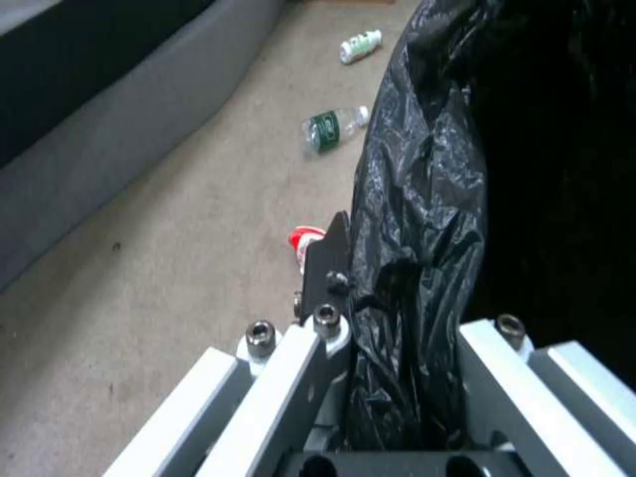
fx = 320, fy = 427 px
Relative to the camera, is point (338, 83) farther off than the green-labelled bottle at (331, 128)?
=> yes
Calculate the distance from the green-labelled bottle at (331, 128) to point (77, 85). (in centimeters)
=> 49.9
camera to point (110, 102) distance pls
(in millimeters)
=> 675
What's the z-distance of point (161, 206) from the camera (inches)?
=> 26.9
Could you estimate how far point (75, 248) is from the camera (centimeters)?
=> 63.6
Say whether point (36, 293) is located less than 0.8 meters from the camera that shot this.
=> yes
